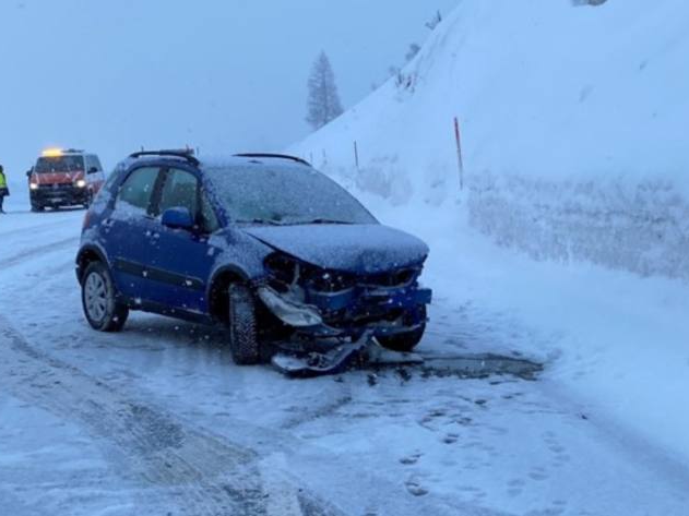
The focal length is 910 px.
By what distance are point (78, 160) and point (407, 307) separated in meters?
28.1

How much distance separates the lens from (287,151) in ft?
235

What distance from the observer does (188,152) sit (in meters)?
8.51

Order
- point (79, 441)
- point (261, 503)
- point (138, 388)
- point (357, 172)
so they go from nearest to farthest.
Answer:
point (261, 503), point (79, 441), point (138, 388), point (357, 172)

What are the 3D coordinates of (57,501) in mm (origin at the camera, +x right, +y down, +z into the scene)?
(-1394, 1182, 4430)

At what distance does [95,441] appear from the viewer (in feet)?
17.8

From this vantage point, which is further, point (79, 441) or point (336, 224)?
point (336, 224)

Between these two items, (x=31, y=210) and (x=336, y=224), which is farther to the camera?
(x=31, y=210)

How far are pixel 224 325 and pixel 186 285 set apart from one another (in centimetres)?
52

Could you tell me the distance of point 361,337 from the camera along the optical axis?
702 centimetres

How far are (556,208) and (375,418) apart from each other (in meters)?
6.03

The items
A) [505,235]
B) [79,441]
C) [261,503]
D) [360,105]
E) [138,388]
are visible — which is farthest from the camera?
[360,105]

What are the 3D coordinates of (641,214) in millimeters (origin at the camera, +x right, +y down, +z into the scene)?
(2892, -425, 8819)

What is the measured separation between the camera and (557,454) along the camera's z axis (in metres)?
5.08

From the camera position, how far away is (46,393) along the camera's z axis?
21.6ft

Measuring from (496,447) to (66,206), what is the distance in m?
32.0

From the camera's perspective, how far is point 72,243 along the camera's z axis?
62.7ft

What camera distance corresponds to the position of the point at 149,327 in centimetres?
930

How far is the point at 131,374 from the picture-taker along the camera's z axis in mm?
7176

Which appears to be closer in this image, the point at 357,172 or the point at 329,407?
the point at 329,407

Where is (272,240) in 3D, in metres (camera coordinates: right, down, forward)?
(-0.56, -0.13, 7.02)

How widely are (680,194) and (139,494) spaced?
571 cm

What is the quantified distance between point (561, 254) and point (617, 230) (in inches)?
55.9
